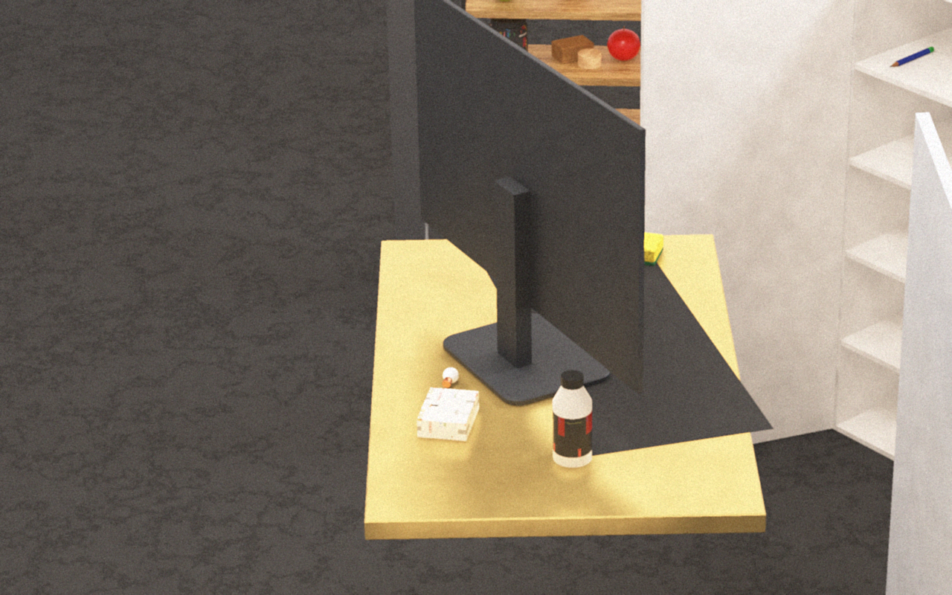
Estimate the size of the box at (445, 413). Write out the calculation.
Physical span ≈ 7.6 cm
Opposite edges: (420, 411), (475, 416)
Span in pixels = √((475 − 420)² + (416 − 411)²) = 55 px
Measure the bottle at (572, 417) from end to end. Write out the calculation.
Physical span ≈ 13.3 cm
Opposite edges: (572, 370), (572, 467)
Span in pixels = 467 − 370 = 97 px
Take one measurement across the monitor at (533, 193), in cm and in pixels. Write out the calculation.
Physical span ≈ 48.7 cm
Opposite edges: (529, 53), (540, 400)
Span in pixels = √((540 − 529)² + (400 − 53)²) = 347 px
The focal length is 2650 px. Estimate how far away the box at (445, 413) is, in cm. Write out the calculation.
Distance = focal length × physical span ÷ span in pixels = 2650 × 7.6 ÷ 55 = 366.2 cm
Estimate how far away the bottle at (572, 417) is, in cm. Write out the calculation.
Distance = focal length × physical span ÷ span in pixels = 2650 × 13.3 ÷ 97 = 363.4 cm
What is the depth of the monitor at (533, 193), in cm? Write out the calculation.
Distance = focal length × physical span ÷ span in pixels = 2650 × 48.7 ÷ 347 = 371.9 cm
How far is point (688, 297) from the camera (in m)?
3.935
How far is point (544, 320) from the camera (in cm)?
385.7
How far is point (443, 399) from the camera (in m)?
3.621
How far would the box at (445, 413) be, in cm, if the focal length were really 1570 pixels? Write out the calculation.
Distance = focal length × physical span ÷ span in pixels = 1570 × 7.6 ÷ 55 = 216.9 cm
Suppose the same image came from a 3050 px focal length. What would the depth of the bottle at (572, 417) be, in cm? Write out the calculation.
Distance = focal length × physical span ÷ span in pixels = 3050 × 13.3 ÷ 97 = 418.2 cm
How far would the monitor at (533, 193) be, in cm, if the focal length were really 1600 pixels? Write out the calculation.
Distance = focal length × physical span ÷ span in pixels = 1600 × 48.7 ÷ 347 = 224.6 cm
